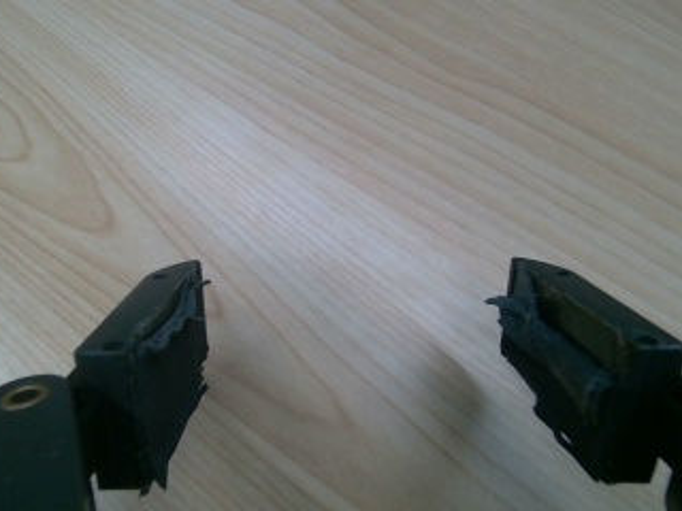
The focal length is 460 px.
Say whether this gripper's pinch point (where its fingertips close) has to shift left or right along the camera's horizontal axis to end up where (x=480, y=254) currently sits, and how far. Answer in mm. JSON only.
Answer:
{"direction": "right", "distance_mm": 37}

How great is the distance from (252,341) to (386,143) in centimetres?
7.8

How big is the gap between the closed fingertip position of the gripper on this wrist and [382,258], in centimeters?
2.1

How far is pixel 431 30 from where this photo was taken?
0.183m

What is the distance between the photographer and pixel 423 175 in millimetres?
148

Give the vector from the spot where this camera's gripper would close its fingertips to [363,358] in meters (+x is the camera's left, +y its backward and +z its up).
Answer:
(-0.003, -0.004, -0.019)

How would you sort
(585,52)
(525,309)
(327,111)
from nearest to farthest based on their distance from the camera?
(525,309) < (327,111) < (585,52)

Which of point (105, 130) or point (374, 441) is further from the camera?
point (105, 130)

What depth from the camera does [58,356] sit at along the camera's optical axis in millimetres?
103

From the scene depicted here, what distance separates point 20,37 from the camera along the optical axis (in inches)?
6.04

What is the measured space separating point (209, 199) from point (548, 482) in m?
0.113

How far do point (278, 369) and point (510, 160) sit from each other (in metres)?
0.102

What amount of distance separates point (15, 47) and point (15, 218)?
2.84 inches

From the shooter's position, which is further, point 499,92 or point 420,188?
point 499,92

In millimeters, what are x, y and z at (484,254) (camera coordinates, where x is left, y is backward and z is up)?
(-42, -137, 0)

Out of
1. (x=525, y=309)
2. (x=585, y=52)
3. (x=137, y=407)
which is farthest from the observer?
(x=585, y=52)

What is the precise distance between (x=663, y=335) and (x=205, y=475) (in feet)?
0.288

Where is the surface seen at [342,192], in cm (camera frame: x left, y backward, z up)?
(0.0, -14.0, 1.9)

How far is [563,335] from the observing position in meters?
0.081

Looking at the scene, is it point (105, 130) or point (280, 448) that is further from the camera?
point (105, 130)

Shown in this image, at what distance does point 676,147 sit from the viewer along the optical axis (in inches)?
6.66

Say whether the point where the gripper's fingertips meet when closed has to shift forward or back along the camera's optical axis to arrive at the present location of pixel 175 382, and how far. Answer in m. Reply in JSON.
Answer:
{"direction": "back", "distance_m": 0.037}

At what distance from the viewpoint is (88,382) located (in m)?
0.062

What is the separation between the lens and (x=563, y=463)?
112 mm

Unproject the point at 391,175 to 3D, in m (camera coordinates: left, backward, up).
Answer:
(-0.015, -0.146, 0.025)

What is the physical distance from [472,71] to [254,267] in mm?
114

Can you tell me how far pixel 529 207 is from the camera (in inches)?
5.80
